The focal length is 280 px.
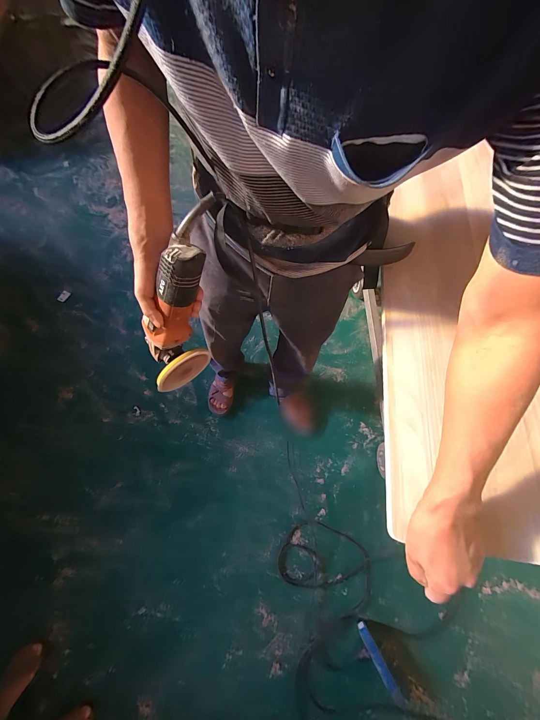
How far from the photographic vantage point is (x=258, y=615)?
3.129 feet

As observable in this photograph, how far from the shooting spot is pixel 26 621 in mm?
936

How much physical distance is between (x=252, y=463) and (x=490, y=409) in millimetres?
992

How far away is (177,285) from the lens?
426mm

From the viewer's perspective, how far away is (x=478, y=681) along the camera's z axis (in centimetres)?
89.1

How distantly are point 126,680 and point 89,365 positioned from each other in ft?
3.77

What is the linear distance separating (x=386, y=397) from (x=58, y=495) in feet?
4.25

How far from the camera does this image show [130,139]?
1.234ft

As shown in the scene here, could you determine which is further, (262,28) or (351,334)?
(351,334)

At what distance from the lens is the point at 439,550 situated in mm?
342

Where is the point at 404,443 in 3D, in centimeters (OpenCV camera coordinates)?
(20.9, 13.0, 44.3)

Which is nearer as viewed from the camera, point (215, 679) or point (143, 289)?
point (143, 289)

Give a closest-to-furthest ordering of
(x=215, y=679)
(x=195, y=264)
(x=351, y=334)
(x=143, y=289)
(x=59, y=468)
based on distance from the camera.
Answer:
(x=195, y=264) → (x=143, y=289) → (x=215, y=679) → (x=59, y=468) → (x=351, y=334)

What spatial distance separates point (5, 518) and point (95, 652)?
0.58 meters

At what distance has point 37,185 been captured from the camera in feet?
5.76

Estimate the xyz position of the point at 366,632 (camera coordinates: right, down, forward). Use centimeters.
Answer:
(31.0, 87.5, 91.5)

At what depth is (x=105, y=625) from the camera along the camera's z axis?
95.9 cm

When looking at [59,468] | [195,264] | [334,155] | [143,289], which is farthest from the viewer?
[59,468]

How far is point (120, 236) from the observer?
166.7 cm

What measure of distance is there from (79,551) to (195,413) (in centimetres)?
62.2

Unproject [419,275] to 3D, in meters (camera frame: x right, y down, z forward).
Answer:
(0.311, -0.175, 0.591)

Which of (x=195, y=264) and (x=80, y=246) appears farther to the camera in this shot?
(x=80, y=246)

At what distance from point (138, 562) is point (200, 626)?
0.963ft
